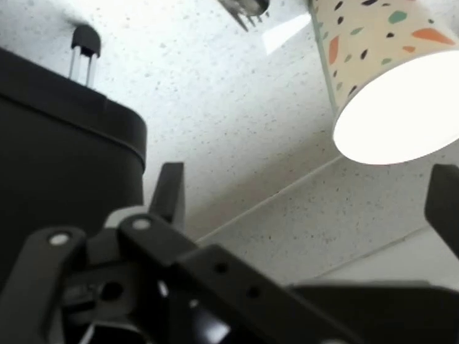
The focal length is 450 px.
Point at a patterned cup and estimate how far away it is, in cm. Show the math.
Position in the image: (412, 84)
Edge pixels: (334, 125), (431, 14)
Apparent size = √((431 - 334)² + (125 - 14)²) = 147 px
Physical size ≈ 7.8 cm
Distance from the camera = focal length × physical size / apparent size = 450 × 7.8 / 147 = 23.9 cm
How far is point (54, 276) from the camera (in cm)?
9.4
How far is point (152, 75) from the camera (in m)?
0.345
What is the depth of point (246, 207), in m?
0.516
